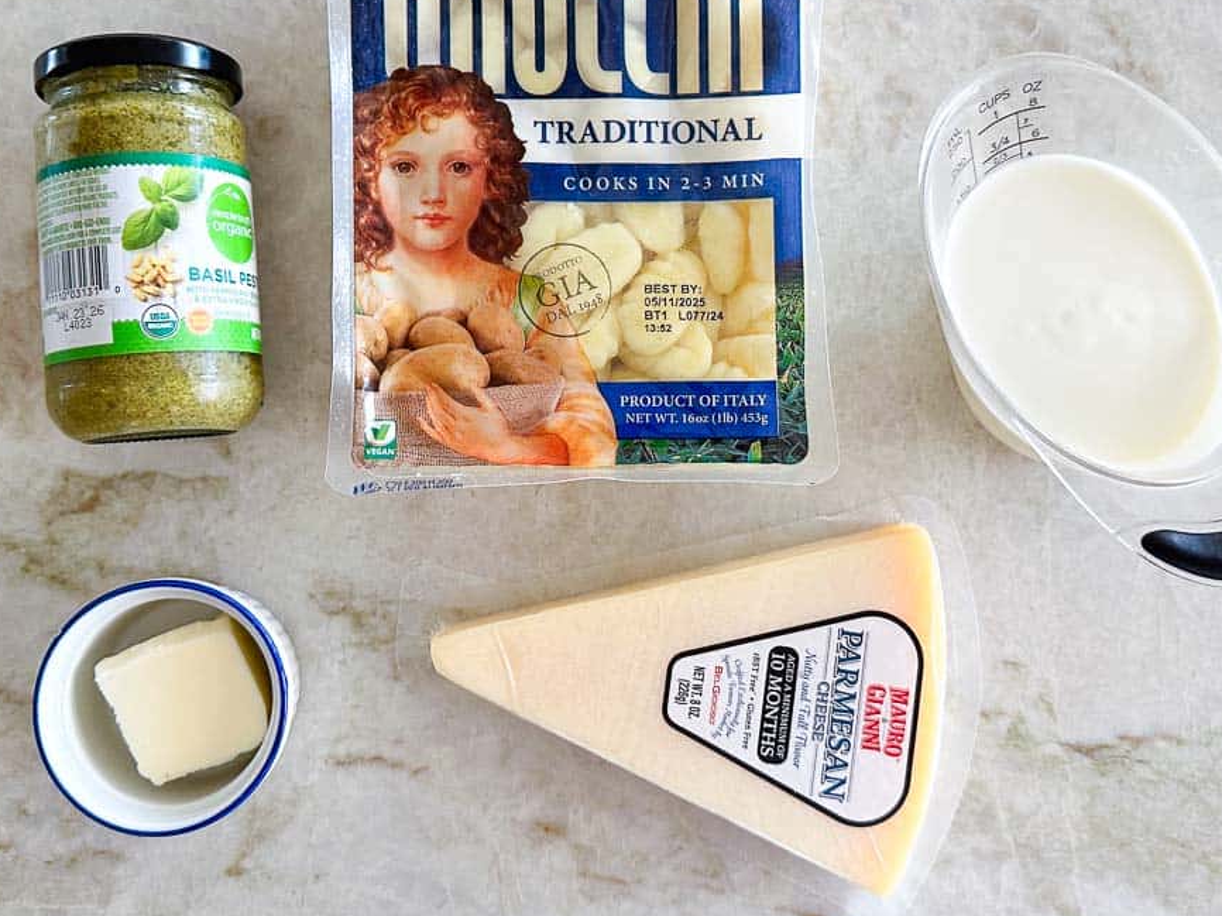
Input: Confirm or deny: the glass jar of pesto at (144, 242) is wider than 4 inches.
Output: Nope
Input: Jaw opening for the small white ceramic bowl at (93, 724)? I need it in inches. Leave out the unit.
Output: 3.0
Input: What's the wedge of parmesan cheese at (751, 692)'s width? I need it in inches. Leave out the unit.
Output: 3.1
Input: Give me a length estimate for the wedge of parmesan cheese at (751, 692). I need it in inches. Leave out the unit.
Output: 5.9
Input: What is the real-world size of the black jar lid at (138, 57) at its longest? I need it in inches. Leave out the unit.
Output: 2.2
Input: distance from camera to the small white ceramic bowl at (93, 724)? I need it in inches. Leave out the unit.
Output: 16.7
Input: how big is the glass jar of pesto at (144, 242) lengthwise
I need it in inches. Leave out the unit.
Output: 4.3
